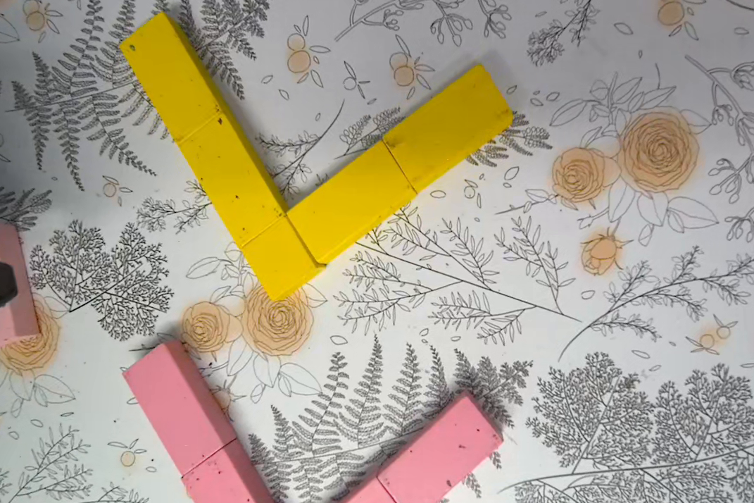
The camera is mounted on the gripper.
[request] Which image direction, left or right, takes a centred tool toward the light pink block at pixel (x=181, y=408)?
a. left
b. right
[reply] a. left
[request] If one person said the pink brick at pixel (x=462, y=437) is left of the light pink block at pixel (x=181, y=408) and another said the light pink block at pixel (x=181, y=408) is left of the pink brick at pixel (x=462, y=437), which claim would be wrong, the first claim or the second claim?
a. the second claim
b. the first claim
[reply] b. the first claim
